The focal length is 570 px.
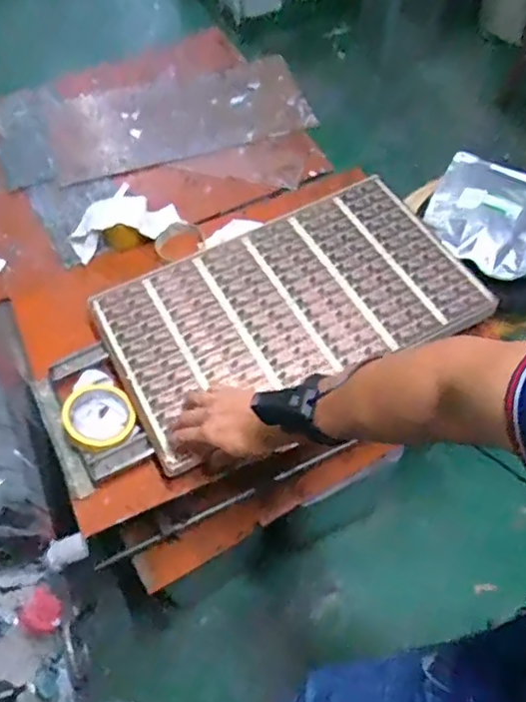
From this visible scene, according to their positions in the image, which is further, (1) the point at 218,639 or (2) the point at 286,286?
(1) the point at 218,639

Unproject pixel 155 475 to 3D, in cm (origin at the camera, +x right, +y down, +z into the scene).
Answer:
(-14.3, 16.5, 74.1)

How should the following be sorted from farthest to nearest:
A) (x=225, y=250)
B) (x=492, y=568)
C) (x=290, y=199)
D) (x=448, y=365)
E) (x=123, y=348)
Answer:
(x=492, y=568), (x=290, y=199), (x=225, y=250), (x=123, y=348), (x=448, y=365)

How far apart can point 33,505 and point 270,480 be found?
0.443 m

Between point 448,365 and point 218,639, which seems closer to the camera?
point 448,365

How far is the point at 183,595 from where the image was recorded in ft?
3.996

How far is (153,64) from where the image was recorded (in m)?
1.216

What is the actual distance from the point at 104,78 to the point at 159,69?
12.6cm

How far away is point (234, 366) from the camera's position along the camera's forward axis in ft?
2.553

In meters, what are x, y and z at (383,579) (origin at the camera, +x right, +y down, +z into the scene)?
(0.267, 0.508, 1.255)

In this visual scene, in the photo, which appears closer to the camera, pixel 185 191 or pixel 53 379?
pixel 53 379

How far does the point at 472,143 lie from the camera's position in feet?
8.276

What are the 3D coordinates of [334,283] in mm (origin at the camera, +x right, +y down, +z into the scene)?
(106, -101, 851)

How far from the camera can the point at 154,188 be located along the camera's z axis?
1058 millimetres

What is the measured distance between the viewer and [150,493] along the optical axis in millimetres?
739

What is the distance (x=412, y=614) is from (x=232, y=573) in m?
0.407

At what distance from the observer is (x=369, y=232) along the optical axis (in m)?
0.907

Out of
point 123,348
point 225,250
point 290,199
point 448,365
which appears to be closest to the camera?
point 448,365

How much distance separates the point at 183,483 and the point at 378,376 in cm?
37.3

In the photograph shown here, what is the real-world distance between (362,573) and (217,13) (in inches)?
86.87

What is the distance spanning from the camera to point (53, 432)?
770 millimetres

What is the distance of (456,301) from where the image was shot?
83.5 centimetres

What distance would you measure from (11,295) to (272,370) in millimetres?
480
